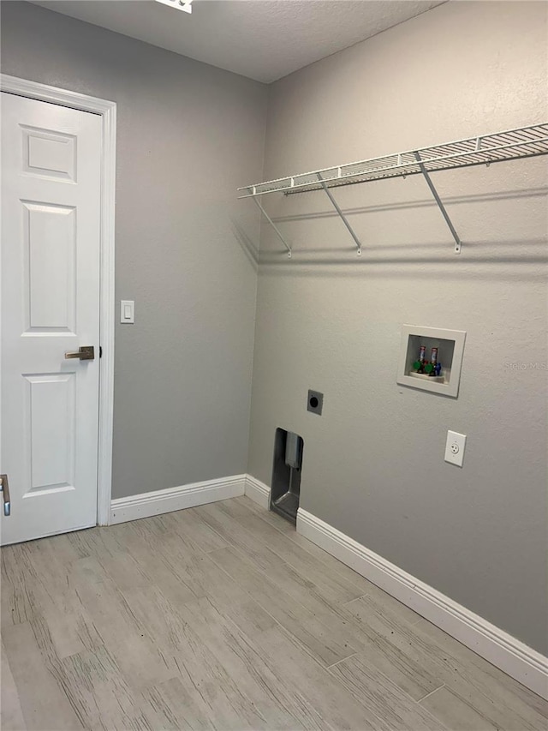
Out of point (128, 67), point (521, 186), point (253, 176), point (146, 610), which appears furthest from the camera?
point (253, 176)

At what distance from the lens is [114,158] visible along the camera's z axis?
236cm

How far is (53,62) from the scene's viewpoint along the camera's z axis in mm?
2160

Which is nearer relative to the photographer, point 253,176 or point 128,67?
point 128,67

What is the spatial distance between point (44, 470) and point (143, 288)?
3.31 ft

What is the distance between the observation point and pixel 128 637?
1830 millimetres

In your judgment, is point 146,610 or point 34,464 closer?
point 146,610

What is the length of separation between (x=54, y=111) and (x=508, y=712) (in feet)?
9.41

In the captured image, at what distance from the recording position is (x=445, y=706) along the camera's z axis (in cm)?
161

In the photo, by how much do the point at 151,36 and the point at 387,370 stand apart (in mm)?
1856

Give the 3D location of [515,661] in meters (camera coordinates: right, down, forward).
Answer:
(0.84, 1.02, 1.73)

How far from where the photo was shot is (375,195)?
2191 mm

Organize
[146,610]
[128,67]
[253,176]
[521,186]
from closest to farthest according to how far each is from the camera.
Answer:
[521,186] → [146,610] → [128,67] → [253,176]

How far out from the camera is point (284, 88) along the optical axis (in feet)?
8.76

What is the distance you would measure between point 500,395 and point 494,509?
0.41m

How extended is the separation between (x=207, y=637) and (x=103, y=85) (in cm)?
239

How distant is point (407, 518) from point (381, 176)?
145 cm

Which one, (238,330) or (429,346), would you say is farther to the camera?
(238,330)

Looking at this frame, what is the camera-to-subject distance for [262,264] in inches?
114

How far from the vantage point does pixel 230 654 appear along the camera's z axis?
1.78 metres

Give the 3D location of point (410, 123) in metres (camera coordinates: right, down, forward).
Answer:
(0.55, -0.98, 2.03)

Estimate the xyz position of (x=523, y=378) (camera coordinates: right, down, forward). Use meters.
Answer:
(0.85, 0.04, 1.70)

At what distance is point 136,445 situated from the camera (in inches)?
104
